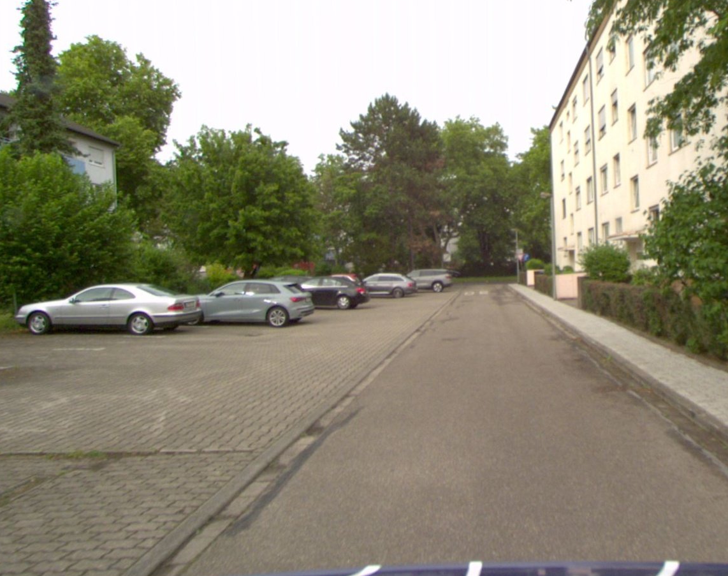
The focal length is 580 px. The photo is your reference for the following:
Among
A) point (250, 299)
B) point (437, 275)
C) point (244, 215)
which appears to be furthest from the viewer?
point (437, 275)

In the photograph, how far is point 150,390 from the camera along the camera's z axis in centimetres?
978

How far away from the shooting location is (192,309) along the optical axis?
1760cm

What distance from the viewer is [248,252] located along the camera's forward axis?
35.4m

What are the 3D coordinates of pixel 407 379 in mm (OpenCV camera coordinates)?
(750, 1398, 8979)

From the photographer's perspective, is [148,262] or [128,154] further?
[128,154]

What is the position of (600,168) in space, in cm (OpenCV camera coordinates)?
(1189, -593, 2706)

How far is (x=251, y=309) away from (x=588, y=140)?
21.4 metres

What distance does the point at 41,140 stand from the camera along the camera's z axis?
30.3 m

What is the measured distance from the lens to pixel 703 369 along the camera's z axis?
735 centimetres

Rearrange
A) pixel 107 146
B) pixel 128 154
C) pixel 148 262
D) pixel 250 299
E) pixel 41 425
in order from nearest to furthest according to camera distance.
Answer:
1. pixel 41 425
2. pixel 250 299
3. pixel 148 262
4. pixel 107 146
5. pixel 128 154

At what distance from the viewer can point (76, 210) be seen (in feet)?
68.6

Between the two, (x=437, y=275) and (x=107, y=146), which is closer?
(x=437, y=275)

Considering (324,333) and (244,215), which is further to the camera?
(244,215)

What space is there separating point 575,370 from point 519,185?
5730cm

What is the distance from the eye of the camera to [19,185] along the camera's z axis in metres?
19.6

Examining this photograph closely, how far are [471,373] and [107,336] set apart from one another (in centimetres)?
1237

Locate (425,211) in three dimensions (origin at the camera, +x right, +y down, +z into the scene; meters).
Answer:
(5.17, -5.88, 44.64)

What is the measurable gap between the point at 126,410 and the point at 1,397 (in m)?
2.57

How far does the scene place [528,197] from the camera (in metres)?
61.7

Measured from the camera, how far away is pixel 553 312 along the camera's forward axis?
18.5 metres

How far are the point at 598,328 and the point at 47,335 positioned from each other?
1434 centimetres

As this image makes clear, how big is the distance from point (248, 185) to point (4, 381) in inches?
928
